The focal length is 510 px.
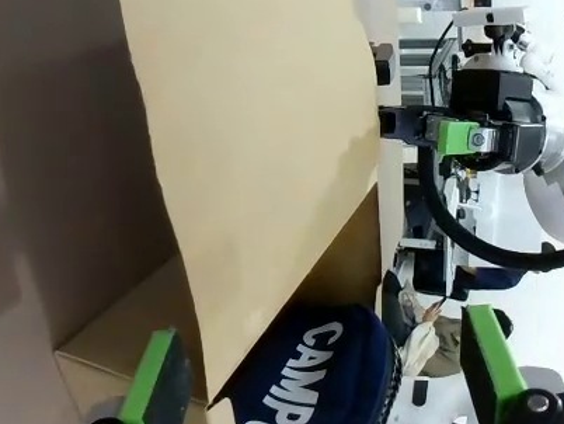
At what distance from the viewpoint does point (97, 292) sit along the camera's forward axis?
232mm

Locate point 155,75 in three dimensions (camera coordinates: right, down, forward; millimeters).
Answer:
(-37, -39, 139)

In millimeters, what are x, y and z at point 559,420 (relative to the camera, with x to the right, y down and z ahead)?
(58, 46, 91)

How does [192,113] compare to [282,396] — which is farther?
[282,396]

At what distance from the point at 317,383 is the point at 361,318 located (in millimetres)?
63

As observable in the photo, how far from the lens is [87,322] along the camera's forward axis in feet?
0.743

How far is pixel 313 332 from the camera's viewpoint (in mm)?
383

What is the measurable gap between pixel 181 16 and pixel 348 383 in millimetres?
260

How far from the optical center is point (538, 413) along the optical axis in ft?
0.301

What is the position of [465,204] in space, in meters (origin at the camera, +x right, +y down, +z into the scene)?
(0.917, -0.033, 2.438)

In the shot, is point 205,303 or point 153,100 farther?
point 205,303

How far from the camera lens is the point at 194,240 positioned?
0.514ft

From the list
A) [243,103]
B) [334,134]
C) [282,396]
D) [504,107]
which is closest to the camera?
[243,103]

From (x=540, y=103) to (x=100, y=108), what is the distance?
383mm

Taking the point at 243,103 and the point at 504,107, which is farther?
the point at 504,107

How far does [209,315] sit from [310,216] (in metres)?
0.094

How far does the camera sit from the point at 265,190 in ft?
0.671

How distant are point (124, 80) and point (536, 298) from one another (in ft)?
12.625

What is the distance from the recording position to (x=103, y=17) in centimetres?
21.4

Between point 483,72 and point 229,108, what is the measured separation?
29.8cm

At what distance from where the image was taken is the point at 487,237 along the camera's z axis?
2.407 metres

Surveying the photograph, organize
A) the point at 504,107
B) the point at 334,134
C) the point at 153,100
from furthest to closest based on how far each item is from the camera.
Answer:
the point at 504,107 → the point at 334,134 → the point at 153,100

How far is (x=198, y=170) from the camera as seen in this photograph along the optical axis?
0.527 feet
